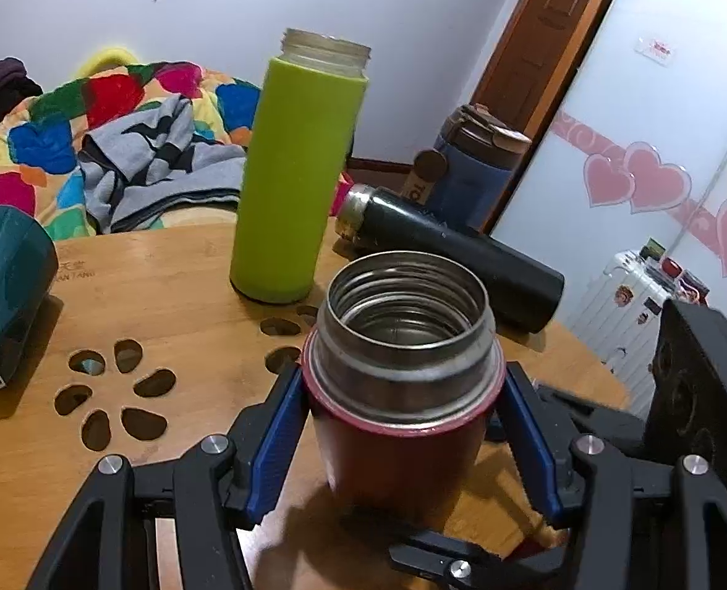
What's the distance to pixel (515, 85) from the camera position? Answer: 82.1 in.
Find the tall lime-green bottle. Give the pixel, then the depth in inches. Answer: (299, 178), 8.5 in
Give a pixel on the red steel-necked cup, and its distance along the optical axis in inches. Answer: (401, 431), 3.5 in
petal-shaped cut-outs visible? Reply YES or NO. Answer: YES.
